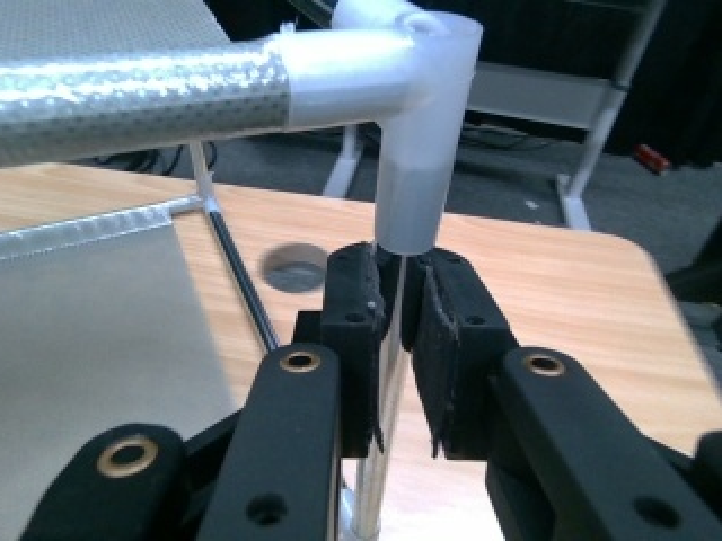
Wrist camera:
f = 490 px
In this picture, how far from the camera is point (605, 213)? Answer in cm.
155.1 cm
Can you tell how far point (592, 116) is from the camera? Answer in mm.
1411 mm
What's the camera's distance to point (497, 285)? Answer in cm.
32.5 cm
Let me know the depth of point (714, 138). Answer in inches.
67.3 in
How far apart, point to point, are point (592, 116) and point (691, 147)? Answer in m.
0.596 m
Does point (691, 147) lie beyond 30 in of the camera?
yep
